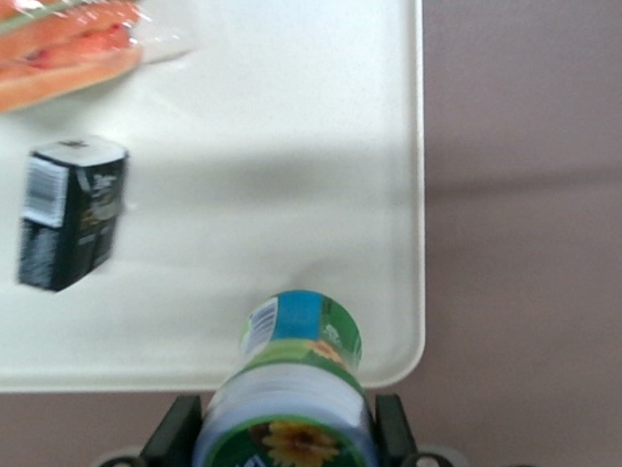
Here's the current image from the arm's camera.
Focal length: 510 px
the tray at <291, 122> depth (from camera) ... 28.0 cm
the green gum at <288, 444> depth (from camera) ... 13.5 cm
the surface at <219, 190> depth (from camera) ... 29.7 cm
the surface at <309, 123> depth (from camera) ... 28.0 cm
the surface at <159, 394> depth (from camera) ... 34.8 cm
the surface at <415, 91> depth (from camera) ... 26.8 cm
